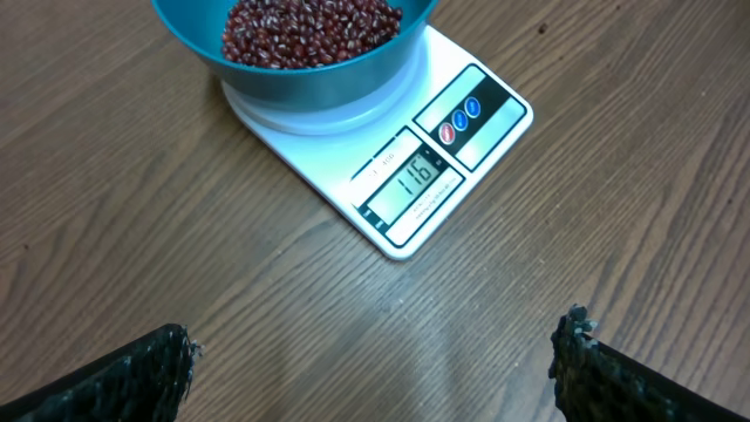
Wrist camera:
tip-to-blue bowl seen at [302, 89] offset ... 38 millimeters to the left / 42 millimeters up / 136 millimeters forward
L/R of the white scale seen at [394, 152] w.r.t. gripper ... right
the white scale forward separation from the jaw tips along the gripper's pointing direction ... 179 millimeters
